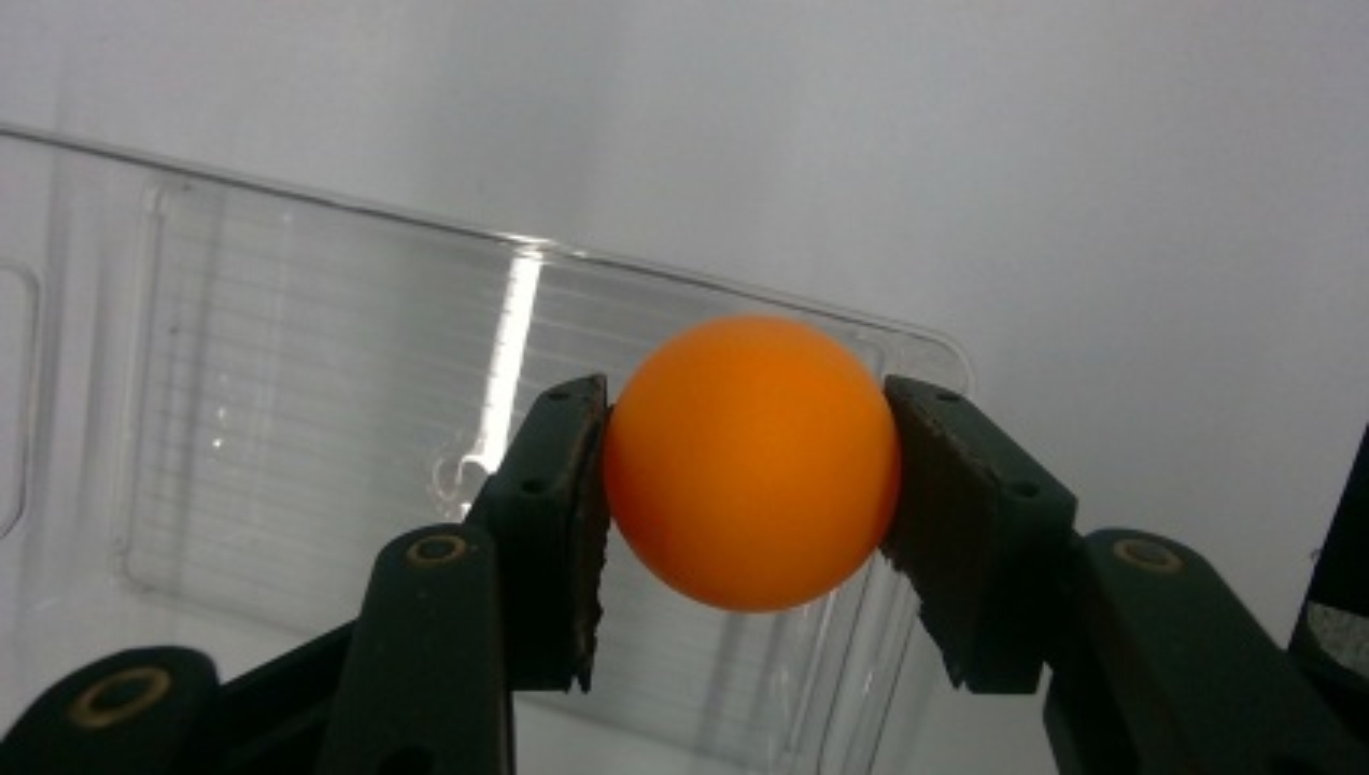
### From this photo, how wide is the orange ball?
3.6 cm

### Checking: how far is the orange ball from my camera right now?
7.8 cm

